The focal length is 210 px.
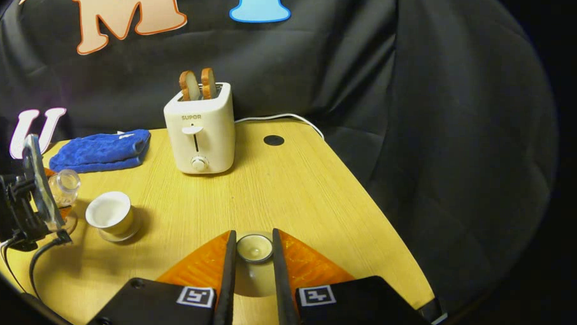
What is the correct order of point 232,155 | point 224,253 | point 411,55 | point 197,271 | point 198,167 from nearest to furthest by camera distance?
point 197,271, point 224,253, point 198,167, point 232,155, point 411,55

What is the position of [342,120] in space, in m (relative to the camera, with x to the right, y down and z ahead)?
(0.189, -0.161, 0.678)

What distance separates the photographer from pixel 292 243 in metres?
0.130

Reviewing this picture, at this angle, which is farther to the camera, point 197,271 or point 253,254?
point 253,254

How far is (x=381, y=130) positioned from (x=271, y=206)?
536 mm

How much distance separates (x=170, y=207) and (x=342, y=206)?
31.3 centimetres

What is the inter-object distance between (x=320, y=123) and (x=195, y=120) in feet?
1.463

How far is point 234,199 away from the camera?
36.3 centimetres

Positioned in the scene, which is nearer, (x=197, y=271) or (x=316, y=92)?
(x=197, y=271)

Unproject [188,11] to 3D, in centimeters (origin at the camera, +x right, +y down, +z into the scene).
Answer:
(-25.7, -47.7, 36.9)

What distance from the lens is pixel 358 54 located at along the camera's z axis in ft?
1.745

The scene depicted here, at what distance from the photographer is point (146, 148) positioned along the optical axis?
468mm

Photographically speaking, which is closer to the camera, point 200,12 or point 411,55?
point 200,12

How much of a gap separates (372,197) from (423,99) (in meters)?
0.490

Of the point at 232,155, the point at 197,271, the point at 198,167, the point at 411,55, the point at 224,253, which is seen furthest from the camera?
the point at 411,55

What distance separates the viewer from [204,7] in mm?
376

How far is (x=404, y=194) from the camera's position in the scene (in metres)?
0.683

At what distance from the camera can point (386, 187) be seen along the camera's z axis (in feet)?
2.450

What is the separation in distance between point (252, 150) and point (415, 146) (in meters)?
0.534

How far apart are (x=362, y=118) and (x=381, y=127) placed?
0.276 ft

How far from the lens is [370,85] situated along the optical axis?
60.9cm

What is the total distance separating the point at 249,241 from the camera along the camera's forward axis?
0.448ft

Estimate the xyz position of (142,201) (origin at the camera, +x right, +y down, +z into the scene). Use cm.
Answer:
(-27.7, 9.4, 32.0)
